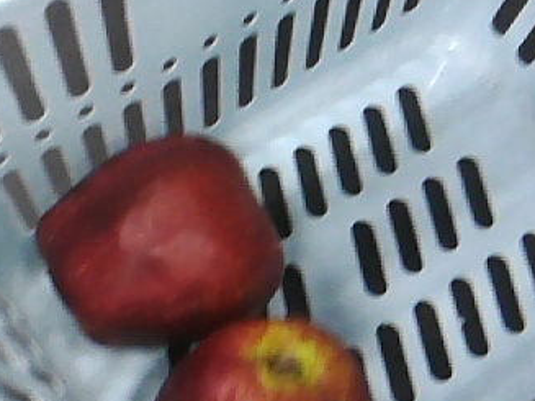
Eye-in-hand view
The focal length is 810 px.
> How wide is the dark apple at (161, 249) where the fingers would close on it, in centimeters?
About 8 cm.
